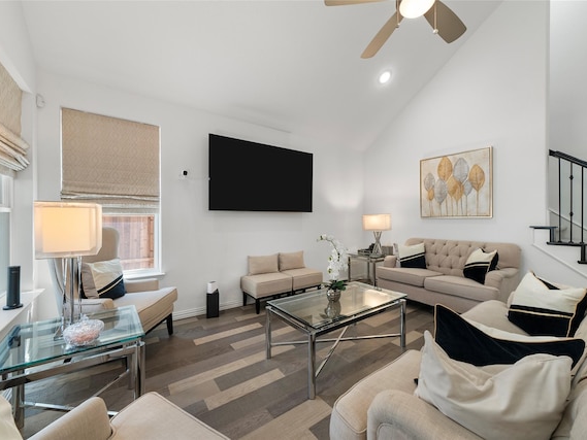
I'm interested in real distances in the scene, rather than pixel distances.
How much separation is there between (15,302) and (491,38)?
5.81 m

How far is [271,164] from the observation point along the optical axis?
3.91 meters

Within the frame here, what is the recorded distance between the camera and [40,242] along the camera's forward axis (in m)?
1.39

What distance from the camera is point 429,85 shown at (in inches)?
166

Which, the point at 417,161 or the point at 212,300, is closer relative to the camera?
the point at 212,300

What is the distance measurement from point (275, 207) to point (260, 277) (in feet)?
3.54

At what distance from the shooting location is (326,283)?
246cm

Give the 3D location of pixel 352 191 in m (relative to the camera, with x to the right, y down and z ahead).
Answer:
(1.14, -0.56, 5.07)

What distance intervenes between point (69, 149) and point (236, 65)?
194 centimetres

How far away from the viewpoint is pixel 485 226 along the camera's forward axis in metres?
3.65

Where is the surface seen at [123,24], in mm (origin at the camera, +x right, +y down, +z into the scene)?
(-1533, -1767, 2364)

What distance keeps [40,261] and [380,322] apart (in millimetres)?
3532

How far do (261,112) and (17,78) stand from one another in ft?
7.89

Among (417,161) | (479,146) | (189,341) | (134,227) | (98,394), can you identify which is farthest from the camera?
(417,161)

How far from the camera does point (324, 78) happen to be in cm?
352

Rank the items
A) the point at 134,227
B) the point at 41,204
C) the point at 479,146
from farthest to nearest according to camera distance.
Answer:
the point at 479,146 → the point at 134,227 → the point at 41,204

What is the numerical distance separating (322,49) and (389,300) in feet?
9.62

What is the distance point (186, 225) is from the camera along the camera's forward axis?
10.8 feet

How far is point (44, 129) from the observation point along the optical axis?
2503 mm

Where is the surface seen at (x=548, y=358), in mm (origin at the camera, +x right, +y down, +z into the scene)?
(732, 397, 749)

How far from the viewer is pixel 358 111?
427cm

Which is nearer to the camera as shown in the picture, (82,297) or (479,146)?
(82,297)

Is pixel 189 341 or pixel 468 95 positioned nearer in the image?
pixel 189 341
